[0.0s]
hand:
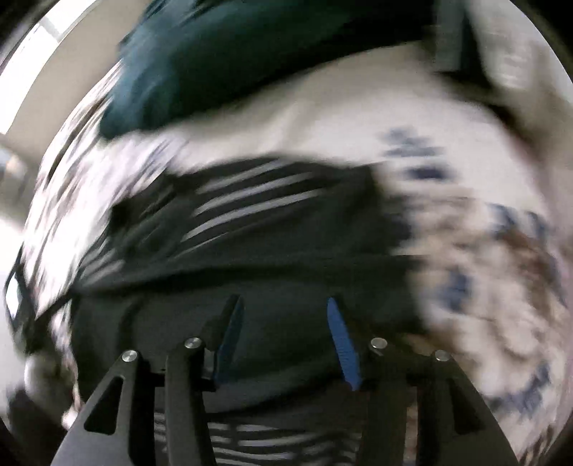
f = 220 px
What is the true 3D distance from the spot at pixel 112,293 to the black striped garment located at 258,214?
approx 24.2 cm

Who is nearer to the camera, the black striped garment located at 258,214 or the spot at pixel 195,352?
The spot at pixel 195,352 sits closer.

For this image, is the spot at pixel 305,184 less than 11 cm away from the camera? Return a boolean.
False

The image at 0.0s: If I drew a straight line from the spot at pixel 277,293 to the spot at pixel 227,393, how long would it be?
11.0 cm

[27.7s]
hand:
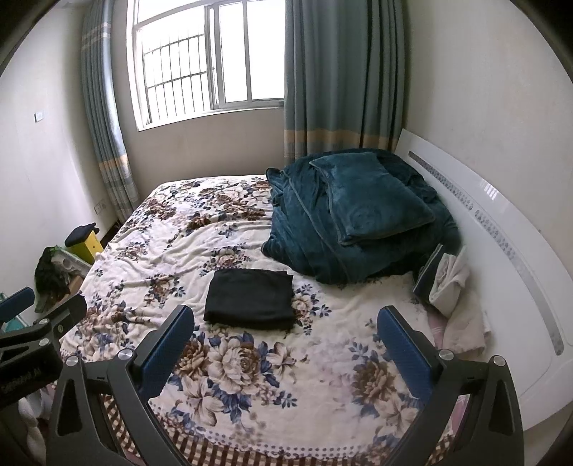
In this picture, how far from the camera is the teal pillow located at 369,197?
Maybe 83.7 cm.

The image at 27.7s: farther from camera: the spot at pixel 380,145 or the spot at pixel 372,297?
the spot at pixel 380,145

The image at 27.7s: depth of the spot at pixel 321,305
76.4 cm from the camera.

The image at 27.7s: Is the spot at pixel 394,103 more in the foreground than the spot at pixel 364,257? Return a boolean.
False

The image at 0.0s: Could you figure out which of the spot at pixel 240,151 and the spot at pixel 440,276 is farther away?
The spot at pixel 240,151, I'd say.

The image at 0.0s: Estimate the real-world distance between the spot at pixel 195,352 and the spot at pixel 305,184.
Looks like 18.0 cm.

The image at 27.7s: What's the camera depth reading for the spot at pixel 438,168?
Looks like 92.8 cm.

